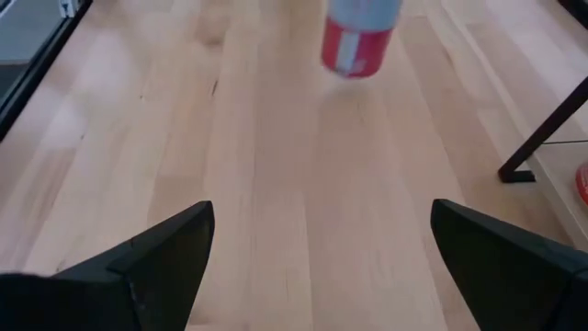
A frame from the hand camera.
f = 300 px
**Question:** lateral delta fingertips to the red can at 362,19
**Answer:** right by 5.0 cm

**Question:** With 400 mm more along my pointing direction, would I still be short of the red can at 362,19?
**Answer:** no

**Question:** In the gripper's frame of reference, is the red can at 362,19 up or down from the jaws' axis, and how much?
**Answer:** up by 8.4 cm

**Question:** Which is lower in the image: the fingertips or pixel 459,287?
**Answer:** pixel 459,287

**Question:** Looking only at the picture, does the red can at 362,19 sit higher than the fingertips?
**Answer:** yes

